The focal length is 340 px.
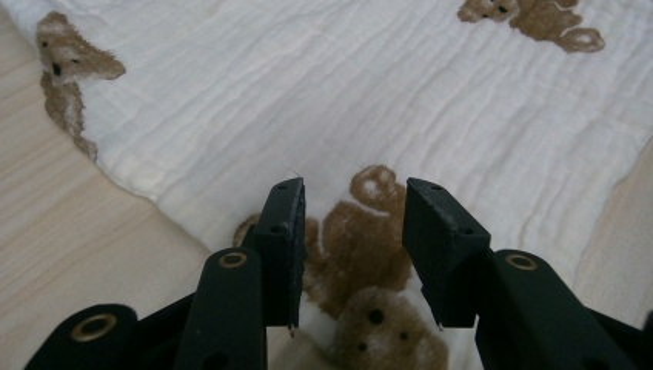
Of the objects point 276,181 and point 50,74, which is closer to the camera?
point 276,181

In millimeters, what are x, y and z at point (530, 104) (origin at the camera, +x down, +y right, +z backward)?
(-37, 94, -153)

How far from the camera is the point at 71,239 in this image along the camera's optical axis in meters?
0.121

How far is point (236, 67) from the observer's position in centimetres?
16.0

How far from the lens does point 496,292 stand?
0.065m

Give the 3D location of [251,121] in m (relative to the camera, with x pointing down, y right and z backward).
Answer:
(-0.028, -0.033, -0.146)

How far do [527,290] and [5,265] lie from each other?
0.160 metres

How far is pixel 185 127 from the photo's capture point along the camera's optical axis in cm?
14.4

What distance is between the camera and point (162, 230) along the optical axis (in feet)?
0.405

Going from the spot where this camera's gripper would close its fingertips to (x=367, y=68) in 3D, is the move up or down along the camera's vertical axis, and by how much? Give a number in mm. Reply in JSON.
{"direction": "up", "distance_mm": 64}

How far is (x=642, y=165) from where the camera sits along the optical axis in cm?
13.9

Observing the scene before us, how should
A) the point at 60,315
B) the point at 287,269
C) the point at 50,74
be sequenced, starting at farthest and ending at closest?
the point at 50,74 → the point at 60,315 → the point at 287,269

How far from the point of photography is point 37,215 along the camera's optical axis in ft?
0.411

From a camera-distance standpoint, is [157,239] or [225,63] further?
[225,63]

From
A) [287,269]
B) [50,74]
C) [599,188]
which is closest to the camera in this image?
[287,269]

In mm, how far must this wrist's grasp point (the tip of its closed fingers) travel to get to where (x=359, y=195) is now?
18

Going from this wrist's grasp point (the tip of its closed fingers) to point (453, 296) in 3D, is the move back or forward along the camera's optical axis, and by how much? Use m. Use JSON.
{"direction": "back", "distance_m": 0.038}

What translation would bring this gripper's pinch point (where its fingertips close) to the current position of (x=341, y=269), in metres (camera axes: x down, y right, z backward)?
(0.022, -0.004, -0.005)

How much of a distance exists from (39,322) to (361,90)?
0.489ft

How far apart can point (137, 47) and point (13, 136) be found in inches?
2.61

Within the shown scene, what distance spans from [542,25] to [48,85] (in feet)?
0.812

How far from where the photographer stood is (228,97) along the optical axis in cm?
15.1

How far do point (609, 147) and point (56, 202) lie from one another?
227mm

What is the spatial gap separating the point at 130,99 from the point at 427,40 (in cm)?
14.6

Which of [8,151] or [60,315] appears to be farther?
[8,151]

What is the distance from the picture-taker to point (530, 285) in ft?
0.202

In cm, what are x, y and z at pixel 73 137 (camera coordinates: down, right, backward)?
(-2.0, -10.7, -14.0)
